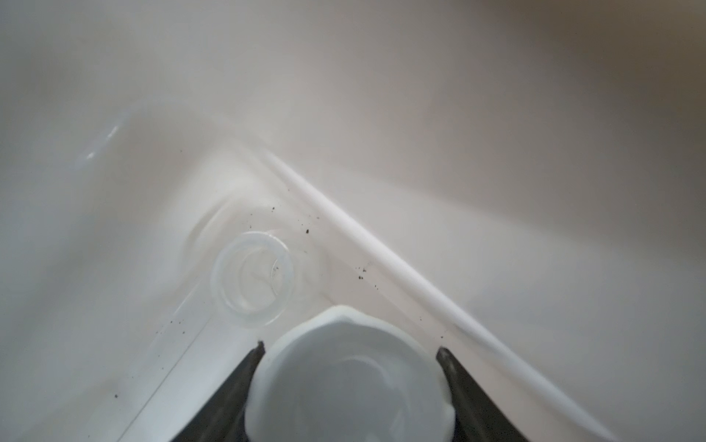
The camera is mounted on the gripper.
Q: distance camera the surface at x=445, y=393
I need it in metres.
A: Around 0.079m.
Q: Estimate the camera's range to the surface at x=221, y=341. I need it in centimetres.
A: I'd estimate 17.0cm.
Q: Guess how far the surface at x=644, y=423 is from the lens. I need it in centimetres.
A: Its depth is about 15.9cm.
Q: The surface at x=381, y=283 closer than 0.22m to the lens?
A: Yep
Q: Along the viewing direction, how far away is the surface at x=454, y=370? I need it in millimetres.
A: Its depth is about 78mm.
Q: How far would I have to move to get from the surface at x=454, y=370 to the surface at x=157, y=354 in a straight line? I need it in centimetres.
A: Best guess: 19.7cm.
